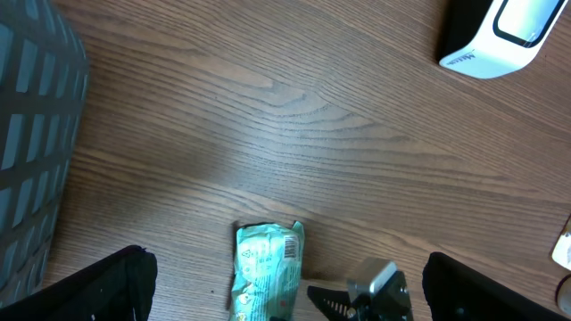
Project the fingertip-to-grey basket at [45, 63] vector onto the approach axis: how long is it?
The grey basket is 9.1 cm ahead.

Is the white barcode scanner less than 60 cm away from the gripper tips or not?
yep

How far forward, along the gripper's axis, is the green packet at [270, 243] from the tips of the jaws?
Approximately 16.4 cm.

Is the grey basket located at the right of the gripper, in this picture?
nope

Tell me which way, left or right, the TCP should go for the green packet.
Easy: left.

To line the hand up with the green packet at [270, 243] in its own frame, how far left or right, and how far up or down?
You'd move 1.6 cm left and 13.9 cm down.

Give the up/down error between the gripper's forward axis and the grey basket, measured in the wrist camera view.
5.1 cm up in the tool frame.

